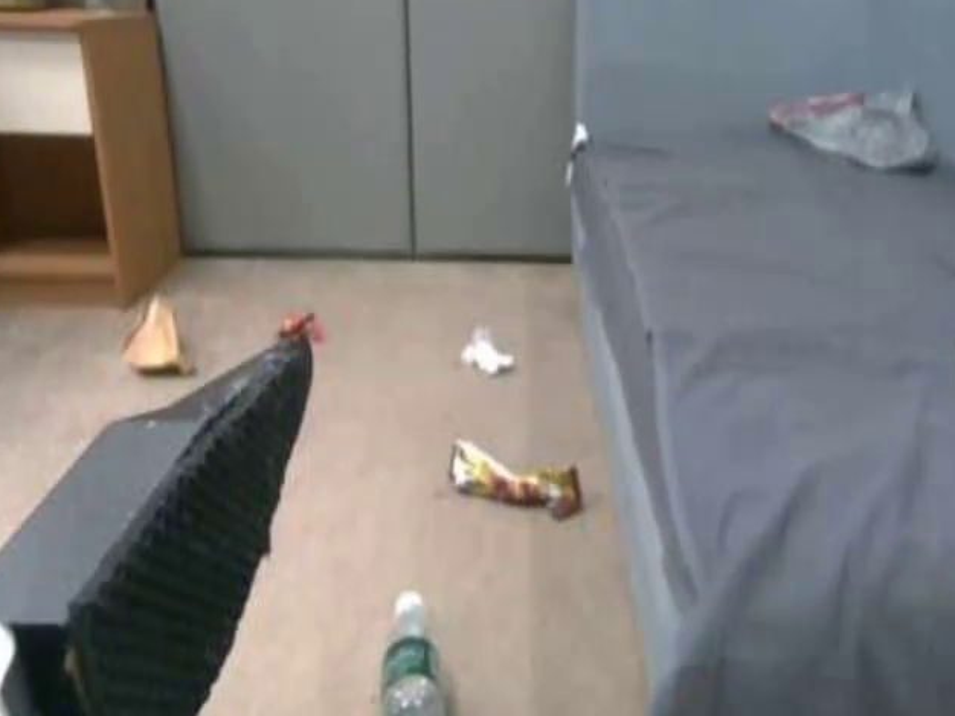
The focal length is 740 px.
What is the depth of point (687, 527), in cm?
46.2
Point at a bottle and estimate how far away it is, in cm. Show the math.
Position in the image: (415, 703)
Opposite edges: (382, 677), (440, 677)
Span in pixels = 440 − 382 = 58 px
Real span ≈ 5.7 cm
Distance from the camera = focal length × real span / span in pixels = 740 × 5.7 / 58 = 72.7 cm
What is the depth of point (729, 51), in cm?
163.4
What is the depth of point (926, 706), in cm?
43.0
